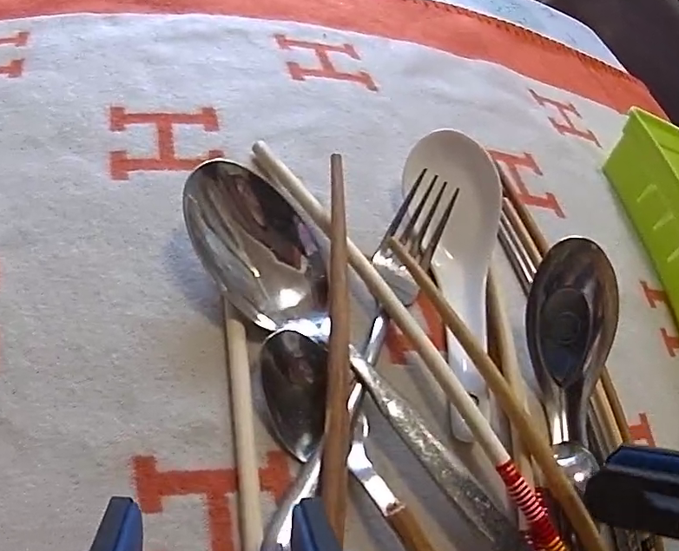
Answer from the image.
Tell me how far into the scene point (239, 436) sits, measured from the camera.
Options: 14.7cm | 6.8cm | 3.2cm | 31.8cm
14.7cm
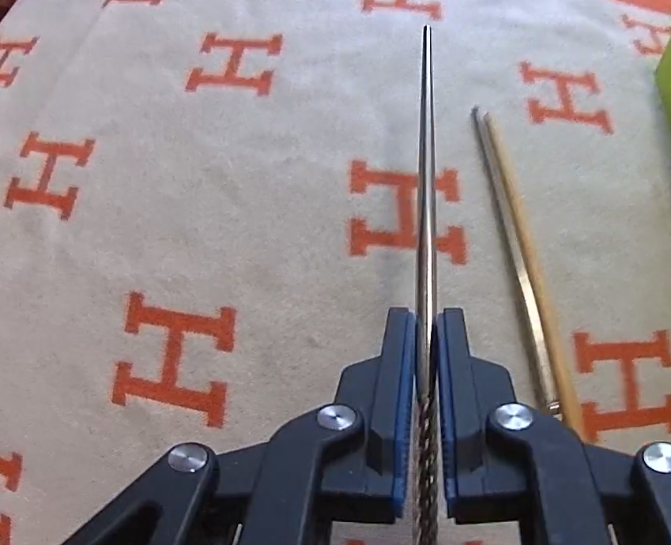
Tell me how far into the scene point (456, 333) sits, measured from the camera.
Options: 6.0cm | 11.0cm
11.0cm
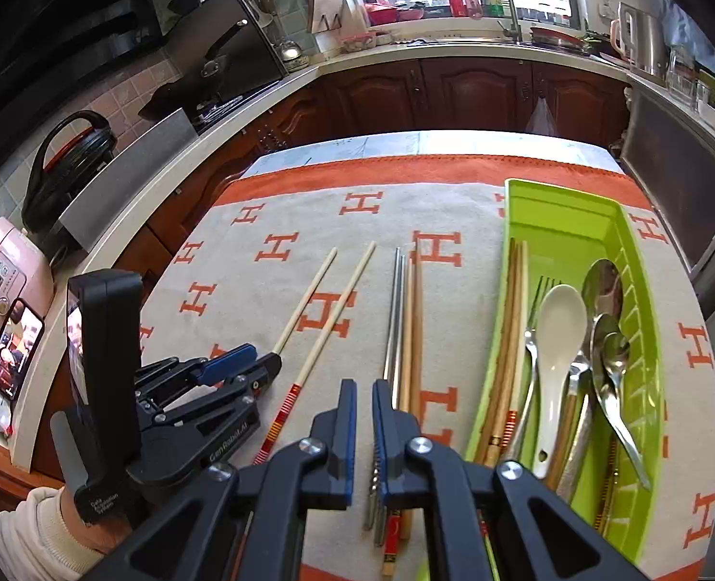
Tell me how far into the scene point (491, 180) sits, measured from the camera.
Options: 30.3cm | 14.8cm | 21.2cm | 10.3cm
30.3cm
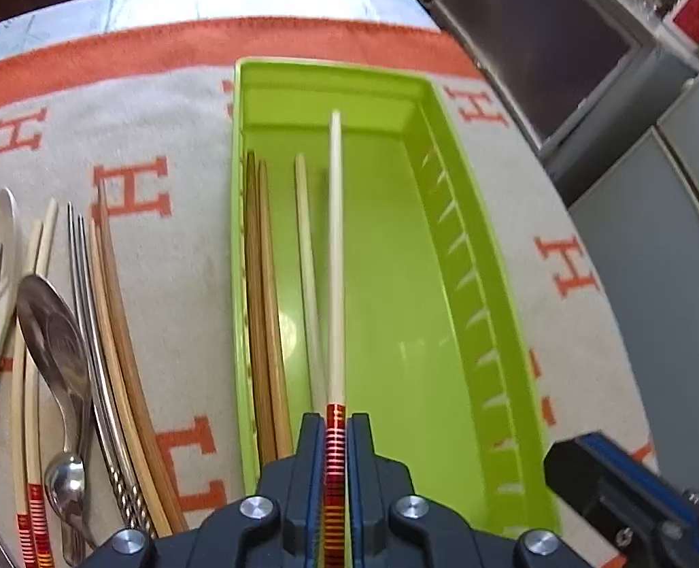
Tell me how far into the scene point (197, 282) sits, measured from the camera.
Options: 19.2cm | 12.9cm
19.2cm
